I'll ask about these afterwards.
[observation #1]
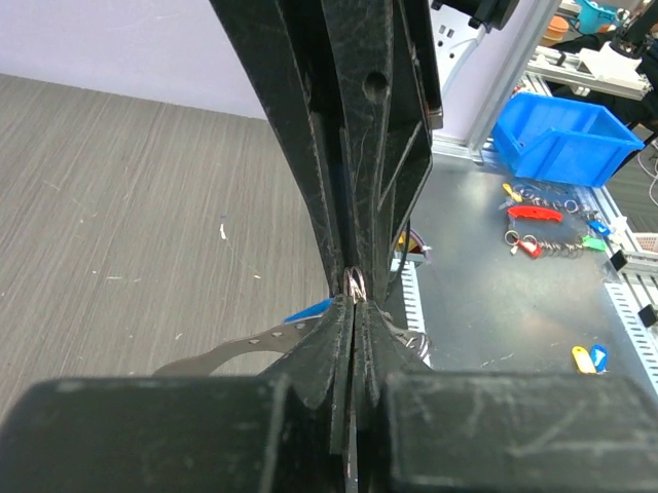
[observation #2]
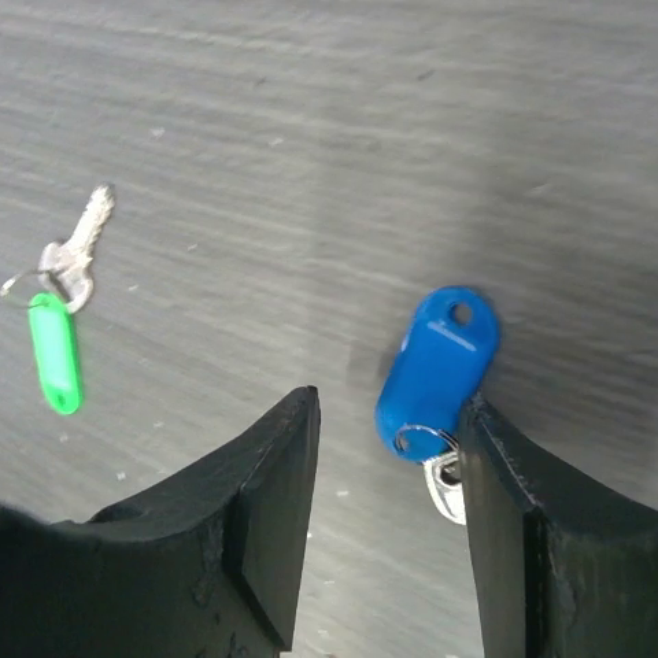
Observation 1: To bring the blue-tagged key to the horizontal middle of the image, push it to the left.
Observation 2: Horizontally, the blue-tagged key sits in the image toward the right.
